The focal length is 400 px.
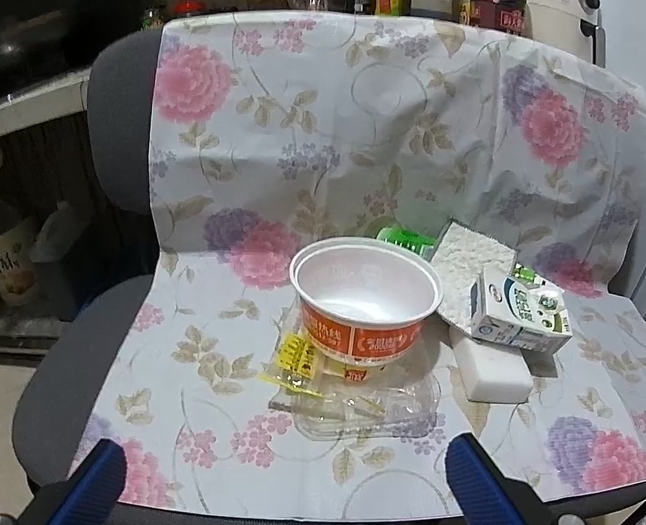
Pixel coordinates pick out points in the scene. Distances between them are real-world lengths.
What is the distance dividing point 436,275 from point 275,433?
212mm

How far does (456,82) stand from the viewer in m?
0.463

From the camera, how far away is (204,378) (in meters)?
0.380

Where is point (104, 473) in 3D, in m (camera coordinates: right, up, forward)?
(-0.057, -0.053, 0.080)

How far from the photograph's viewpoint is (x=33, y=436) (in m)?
0.294

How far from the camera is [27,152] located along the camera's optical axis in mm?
890

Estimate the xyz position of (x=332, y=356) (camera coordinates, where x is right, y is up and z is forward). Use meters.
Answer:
(0.009, -0.086, 0.357)

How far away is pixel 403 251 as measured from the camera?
1.371ft

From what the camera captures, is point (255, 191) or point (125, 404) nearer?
point (125, 404)

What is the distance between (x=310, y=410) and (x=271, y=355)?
8.7 cm

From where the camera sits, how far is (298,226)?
0.531m

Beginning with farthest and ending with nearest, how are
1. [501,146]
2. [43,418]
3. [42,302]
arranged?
[42,302] > [501,146] > [43,418]

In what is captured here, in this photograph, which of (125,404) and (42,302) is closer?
(125,404)

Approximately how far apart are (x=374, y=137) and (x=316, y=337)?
26.4 centimetres

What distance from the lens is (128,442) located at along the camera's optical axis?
0.306m

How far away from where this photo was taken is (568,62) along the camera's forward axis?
460 mm

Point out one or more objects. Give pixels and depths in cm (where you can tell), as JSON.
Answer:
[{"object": "yellow sachet", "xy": [296, 360], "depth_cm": 35.3}, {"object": "grey chair", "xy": [118, 91], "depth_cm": 45.3}, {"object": "clear plastic tray", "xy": [364, 407]}, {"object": "orange noodle cup", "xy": [366, 304], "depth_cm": 43.9}, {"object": "white textured sheet", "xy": [472, 266]}, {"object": "white foam block", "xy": [492, 369], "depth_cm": 35.3}]

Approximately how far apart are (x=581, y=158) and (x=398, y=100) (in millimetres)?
294
